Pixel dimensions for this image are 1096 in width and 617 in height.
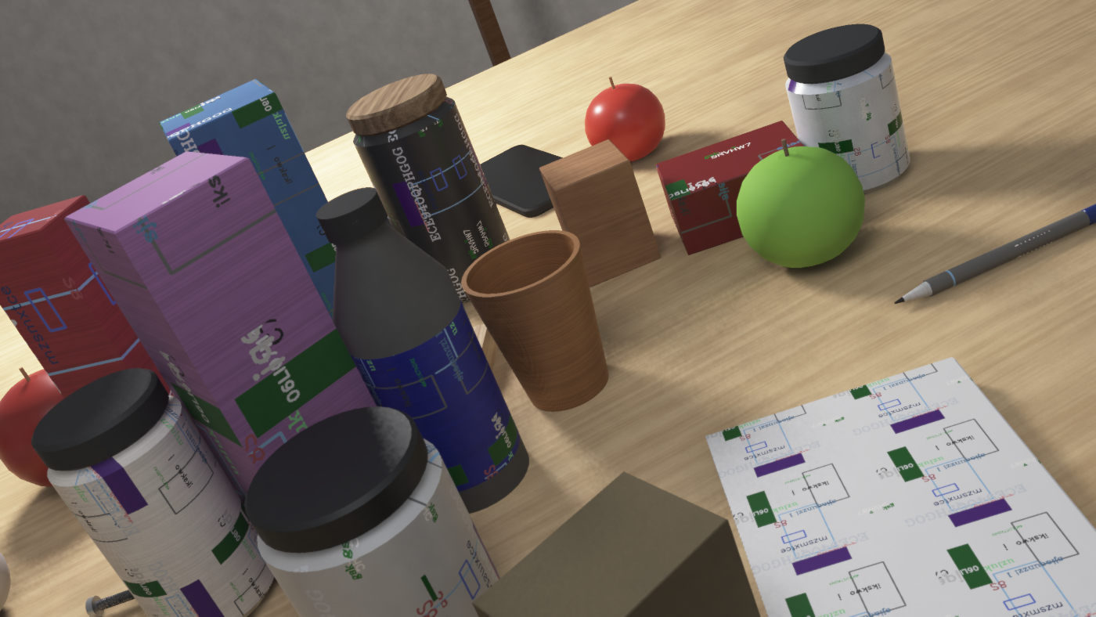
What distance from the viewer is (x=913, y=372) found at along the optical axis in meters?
0.479

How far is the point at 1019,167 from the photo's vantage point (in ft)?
2.084

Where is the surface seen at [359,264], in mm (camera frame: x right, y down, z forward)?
(-86, -20, 471)

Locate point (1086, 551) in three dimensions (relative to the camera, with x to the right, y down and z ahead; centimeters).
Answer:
(19.0, 8.6, 36.3)

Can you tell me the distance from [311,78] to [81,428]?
2.987 metres

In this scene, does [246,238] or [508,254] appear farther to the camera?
[508,254]

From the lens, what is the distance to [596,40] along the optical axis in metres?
1.226

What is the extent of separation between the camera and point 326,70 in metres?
3.258

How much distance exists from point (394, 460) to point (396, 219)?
0.329 metres

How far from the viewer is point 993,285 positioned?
54.0 cm

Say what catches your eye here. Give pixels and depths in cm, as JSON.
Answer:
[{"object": "cup", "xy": [542, 316], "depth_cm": 53.8}]

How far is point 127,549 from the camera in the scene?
47.5 centimetres

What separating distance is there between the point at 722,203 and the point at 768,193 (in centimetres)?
8.1

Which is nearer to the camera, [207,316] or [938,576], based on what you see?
[938,576]

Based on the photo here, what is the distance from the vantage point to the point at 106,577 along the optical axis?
588 millimetres

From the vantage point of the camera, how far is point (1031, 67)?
0.752 m

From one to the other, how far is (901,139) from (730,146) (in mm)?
111
